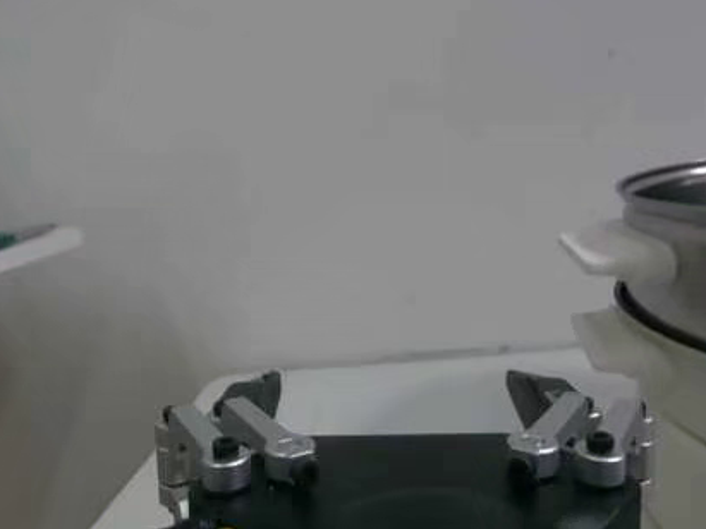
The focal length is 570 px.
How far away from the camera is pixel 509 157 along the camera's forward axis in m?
0.616

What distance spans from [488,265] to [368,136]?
0.659 ft

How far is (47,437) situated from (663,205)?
2.631 ft

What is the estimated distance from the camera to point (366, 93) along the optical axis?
621mm

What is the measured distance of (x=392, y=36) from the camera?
603mm

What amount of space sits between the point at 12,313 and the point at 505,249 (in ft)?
2.070

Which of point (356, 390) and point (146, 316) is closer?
point (356, 390)

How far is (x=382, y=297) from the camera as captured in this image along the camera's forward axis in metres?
0.673

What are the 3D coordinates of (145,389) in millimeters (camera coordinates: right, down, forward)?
(-270, 161, 742)

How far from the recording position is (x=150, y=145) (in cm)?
66.7

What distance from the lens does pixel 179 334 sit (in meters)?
0.717

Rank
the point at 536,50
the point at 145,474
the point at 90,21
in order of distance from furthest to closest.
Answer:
the point at 90,21 → the point at 536,50 → the point at 145,474

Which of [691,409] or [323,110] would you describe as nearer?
[691,409]

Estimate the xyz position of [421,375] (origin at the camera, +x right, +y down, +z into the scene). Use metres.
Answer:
(0.077, 0.124, 0.635)

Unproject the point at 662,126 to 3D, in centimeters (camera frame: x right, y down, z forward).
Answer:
(32.9, -14.7, 58.6)

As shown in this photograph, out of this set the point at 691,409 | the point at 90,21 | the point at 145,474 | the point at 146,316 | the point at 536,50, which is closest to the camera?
the point at 691,409

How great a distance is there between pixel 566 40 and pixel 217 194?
424 mm

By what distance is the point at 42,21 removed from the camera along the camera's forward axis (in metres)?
0.652

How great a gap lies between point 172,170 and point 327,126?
194 millimetres

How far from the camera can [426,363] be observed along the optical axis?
66.4 centimetres

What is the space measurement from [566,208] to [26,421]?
750 mm

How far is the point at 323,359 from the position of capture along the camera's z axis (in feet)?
2.294

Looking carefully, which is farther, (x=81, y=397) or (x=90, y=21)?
(x=81, y=397)
